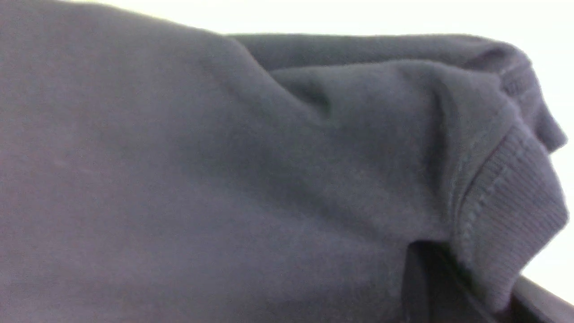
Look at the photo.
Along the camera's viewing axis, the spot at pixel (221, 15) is 6.7 inches out.
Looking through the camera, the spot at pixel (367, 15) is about 6.7 inches away.
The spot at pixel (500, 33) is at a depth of 6.9 inches.
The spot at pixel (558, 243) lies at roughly 8.1 inches from the camera.
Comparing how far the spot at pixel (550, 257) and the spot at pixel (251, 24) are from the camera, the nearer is the spot at pixel (251, 24).
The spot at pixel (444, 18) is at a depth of 6.8 inches.
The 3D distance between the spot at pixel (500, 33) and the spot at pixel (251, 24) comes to 4.2 inches.
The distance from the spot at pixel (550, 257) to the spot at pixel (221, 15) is 7.7 inches.
